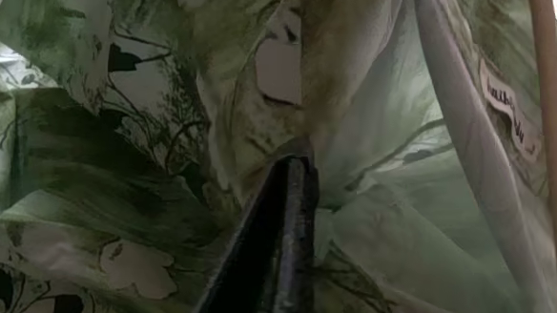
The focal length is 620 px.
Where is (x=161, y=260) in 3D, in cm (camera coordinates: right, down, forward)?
(-5.9, 5.4, 33.2)

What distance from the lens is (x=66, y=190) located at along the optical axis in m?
0.349

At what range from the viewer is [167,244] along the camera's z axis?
1.133ft

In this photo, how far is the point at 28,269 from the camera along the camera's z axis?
0.340 m

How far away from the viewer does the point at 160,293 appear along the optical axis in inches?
12.14

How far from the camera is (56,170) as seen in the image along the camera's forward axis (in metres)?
0.361

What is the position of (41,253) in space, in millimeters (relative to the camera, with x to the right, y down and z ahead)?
(-114, 48, 324)

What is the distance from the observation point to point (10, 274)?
358 mm

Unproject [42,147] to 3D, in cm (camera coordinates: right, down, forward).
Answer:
(-12.9, -0.5, 37.2)

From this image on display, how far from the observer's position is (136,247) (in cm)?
33.1

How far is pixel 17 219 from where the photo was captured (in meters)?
0.327

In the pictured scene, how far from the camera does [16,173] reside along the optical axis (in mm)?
356
